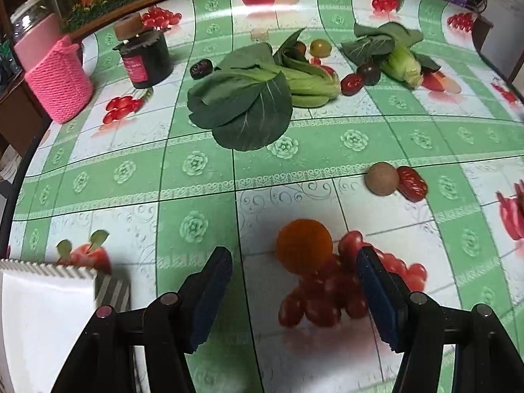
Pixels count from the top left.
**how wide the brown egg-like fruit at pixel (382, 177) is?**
2.3 centimetres.

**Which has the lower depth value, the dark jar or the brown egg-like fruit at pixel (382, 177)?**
The brown egg-like fruit.

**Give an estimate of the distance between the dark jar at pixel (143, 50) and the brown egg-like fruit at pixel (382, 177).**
26.6 centimetres.

